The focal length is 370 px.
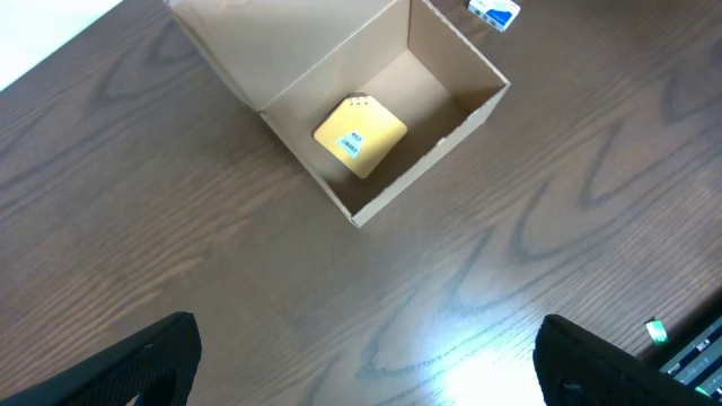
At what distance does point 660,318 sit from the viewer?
384 millimetres

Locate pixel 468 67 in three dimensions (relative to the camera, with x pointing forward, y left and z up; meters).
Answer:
(0.363, -0.105, 0.135)

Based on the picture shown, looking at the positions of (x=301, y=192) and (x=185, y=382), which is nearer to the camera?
(x=185, y=382)

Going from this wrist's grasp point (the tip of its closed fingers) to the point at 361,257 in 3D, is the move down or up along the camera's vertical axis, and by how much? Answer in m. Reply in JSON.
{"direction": "down", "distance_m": 0.028}

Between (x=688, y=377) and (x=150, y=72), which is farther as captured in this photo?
(x=150, y=72)

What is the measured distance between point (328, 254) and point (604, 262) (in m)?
0.303

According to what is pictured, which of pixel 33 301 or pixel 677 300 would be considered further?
pixel 33 301

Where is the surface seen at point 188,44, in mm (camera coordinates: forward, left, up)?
(471, 226, 206)

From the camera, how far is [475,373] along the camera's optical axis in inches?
15.32

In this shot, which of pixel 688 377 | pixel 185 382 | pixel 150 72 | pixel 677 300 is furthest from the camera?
pixel 150 72

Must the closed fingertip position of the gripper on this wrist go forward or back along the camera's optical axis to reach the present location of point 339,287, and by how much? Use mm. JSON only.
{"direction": "forward", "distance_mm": 318}

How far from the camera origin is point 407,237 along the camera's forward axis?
1.362ft

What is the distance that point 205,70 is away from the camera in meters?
0.464

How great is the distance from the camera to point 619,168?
1.342 feet

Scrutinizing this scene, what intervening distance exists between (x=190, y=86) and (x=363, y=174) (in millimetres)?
254

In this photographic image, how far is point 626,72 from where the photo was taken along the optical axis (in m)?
0.424

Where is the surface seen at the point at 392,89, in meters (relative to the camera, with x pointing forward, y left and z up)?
(0.442, -0.034, 0.137)

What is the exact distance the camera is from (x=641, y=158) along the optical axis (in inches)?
16.10

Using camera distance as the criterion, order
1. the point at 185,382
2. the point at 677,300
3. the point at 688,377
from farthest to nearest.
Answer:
1. the point at 677,300
2. the point at 688,377
3. the point at 185,382

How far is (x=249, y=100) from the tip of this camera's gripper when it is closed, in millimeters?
305

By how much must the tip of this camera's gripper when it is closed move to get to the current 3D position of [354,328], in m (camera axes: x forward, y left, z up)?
(0.310, 0.009, -0.105)

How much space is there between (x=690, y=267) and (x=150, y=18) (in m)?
0.713

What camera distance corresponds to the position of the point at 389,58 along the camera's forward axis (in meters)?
0.436

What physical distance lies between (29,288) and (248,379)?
11.51 inches

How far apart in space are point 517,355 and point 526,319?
3.9 centimetres

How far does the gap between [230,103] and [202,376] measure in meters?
0.323

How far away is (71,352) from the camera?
0.422 meters
